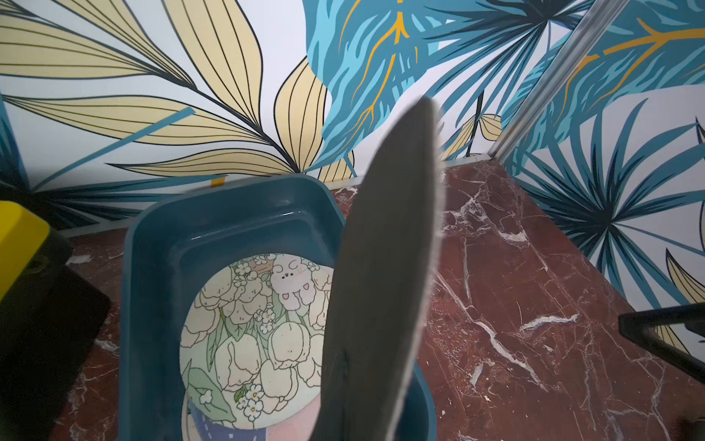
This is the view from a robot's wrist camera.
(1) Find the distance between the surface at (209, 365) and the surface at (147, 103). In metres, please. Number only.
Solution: 0.287
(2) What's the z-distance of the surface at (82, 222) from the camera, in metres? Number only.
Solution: 0.360
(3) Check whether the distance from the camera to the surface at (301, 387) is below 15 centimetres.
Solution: no
